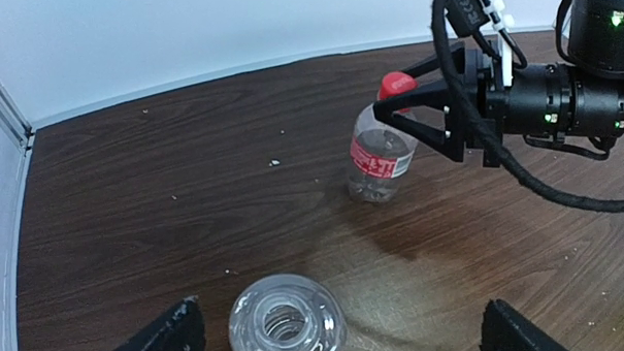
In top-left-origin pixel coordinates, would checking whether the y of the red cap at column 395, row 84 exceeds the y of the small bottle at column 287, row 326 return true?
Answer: no
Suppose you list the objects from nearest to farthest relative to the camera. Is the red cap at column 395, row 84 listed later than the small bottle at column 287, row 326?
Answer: yes
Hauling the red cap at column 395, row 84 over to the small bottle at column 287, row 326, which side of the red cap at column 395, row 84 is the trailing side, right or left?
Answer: right
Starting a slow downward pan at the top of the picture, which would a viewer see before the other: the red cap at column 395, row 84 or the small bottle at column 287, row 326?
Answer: the red cap
